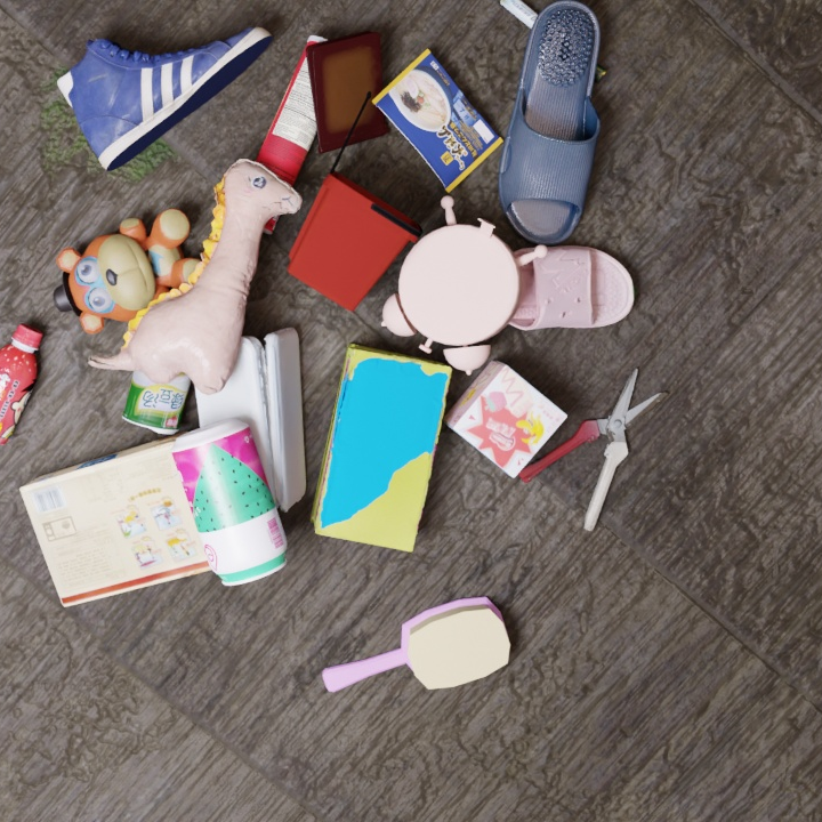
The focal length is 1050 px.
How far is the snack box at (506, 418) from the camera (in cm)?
119.8
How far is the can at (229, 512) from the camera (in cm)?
112.7
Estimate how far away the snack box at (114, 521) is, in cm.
120.9
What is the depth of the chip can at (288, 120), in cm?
117.4
